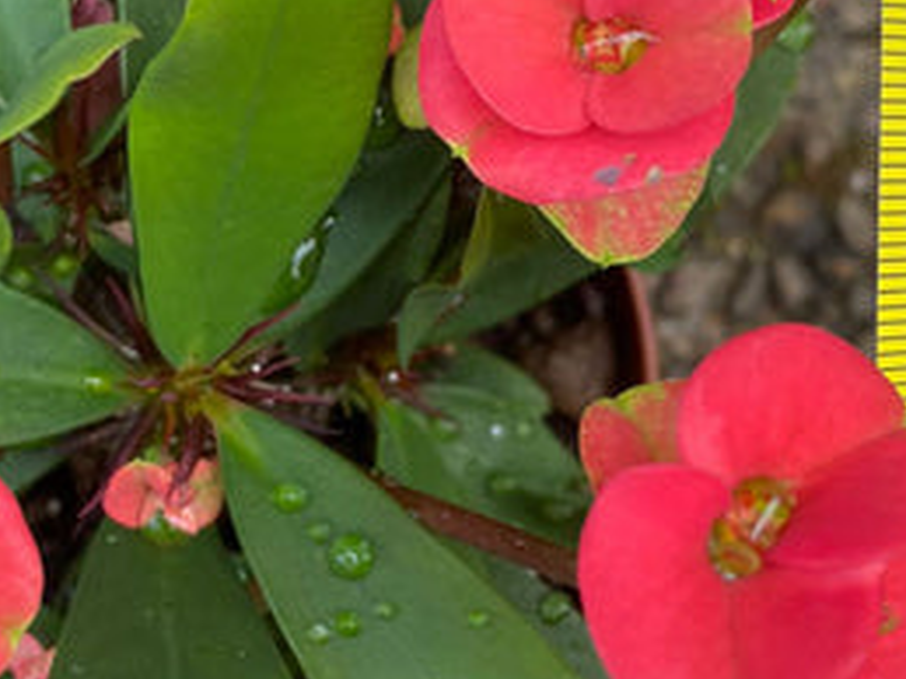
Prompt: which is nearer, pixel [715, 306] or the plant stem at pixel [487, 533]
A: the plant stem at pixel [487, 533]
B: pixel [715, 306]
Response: A: the plant stem at pixel [487, 533]

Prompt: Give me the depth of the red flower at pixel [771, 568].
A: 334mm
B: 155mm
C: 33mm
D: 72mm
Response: B: 155mm

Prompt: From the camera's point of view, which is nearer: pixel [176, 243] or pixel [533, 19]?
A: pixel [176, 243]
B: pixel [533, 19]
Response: B: pixel [533, 19]

